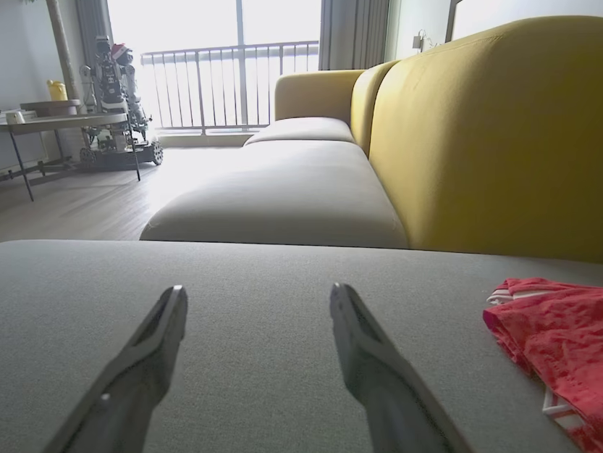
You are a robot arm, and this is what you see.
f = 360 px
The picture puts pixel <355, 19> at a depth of 3.55 m.
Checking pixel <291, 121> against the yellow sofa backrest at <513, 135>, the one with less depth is the yellow sofa backrest at <513, 135>.
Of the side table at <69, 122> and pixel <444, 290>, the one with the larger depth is the side table at <69, 122>.
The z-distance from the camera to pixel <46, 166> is 2.74 m.
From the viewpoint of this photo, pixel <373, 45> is 3.59 m away.
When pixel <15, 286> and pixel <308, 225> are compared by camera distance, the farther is pixel <308, 225>.
